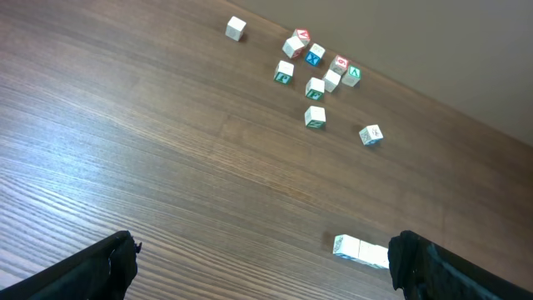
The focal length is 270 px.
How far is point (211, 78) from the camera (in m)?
0.516
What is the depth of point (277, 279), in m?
0.406
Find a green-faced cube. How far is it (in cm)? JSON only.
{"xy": [284, 72], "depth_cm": 54.2}
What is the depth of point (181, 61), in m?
0.511
